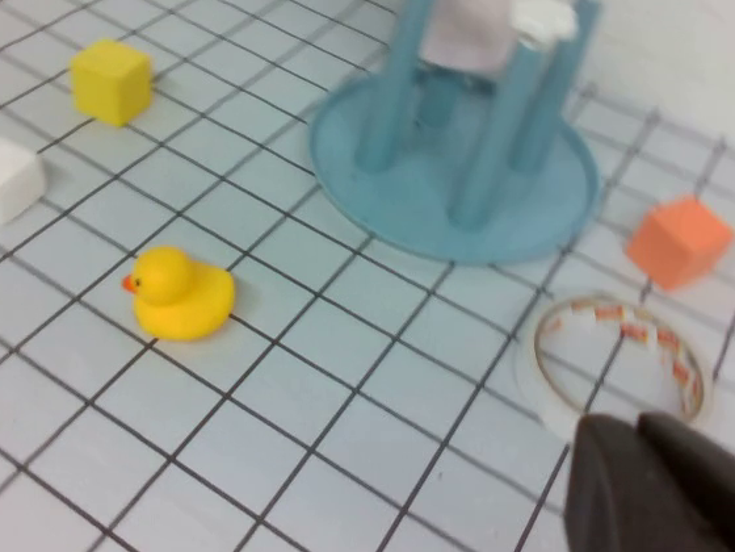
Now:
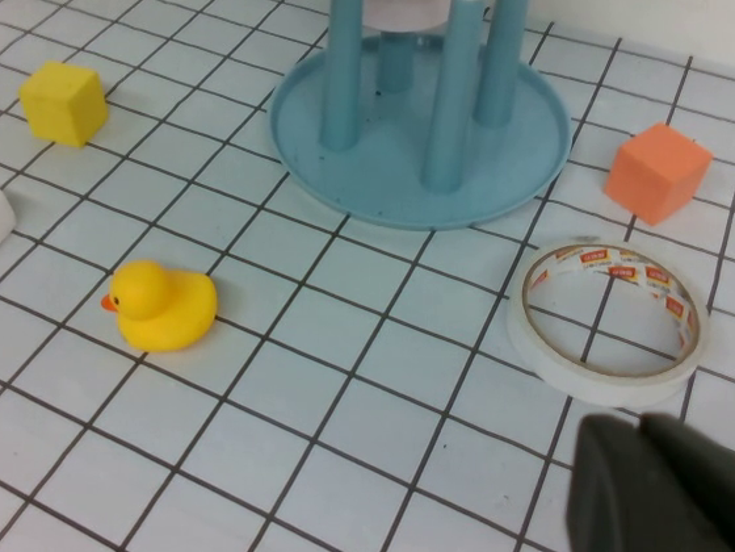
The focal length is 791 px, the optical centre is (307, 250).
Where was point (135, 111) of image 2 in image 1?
[178, 101]
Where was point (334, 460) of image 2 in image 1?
[329, 472]
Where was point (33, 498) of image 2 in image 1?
[26, 467]
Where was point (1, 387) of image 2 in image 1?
[8, 351]
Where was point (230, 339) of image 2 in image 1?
[241, 338]
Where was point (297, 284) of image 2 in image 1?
[313, 294]
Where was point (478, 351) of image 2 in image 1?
[483, 387]
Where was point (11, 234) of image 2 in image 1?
[38, 201]
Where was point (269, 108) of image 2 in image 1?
[310, 120]
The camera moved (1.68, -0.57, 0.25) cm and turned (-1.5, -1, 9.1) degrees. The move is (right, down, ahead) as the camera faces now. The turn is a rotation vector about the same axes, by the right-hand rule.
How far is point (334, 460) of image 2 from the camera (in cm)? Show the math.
Same point in image 1: (329, 472)
Lens distortion: small
Corrected for the turn = (329, 472) rotated by (1.5, 1, -9.1) degrees = (376, 443)
Shift in x = 376 - 334 = 42 px
Pixels from centre = 376 - 307 = 69 px
Depth = (focal length * move right - pixels from centre * move ahead) / shift = (791 * 1.68 - 69 * 0.25) / 42 = (1328.88 - 17.25) / 42 = 1311.63 / 42 = 31.2 cm
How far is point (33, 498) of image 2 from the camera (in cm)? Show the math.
Same point in image 1: (26, 467)
Lens distortion: small
Corrected for the turn = (26, 467) rotated by (1.5, 1, -9.1) degrees = (79, 484)
Shift in x = 79 - 33 = 46 px
Pixels from centre = 79 - 307 = -228 px
Depth = (focal length * move right - pixels from centre * move ahead) / shift = (791 * 1.68 - (-228) * 0.25) / 46 = (1328.88 - (-57)) / 46 = 1385.88 / 46 = 30.1 cm
